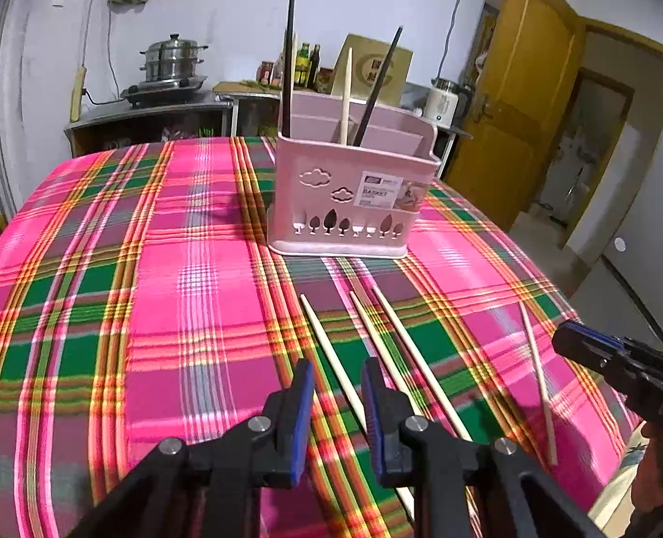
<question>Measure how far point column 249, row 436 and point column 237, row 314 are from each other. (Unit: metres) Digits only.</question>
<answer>0.151</answer>
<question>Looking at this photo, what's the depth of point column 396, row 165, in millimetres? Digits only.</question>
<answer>239</answer>
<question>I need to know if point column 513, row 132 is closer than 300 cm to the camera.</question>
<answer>yes</answer>
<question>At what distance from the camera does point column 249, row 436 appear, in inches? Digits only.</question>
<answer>2.7</answer>
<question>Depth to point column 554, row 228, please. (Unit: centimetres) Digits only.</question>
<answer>289.7</answer>
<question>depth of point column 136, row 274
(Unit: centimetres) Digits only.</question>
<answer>21.8</answer>
